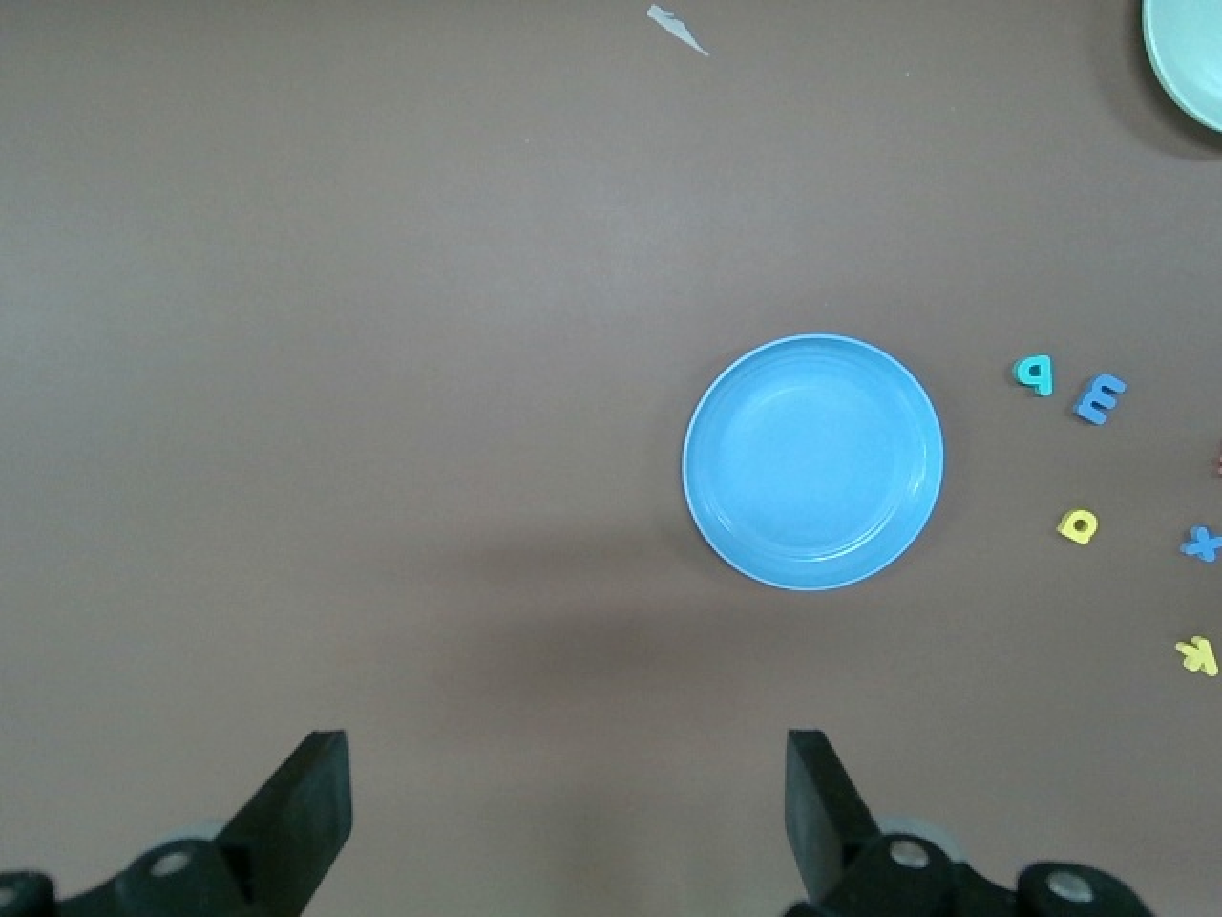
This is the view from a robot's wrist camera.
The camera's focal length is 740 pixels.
Q1. Would a 140 millimetres slot accommodate the blue plate seen at (x=812, y=449) widthwise?
A1. no

Q2. From this vantage point, how far off is the blue plate seen at (x=812, y=449)? In mm, please. No need to be exact. Just the number.
A2. 575

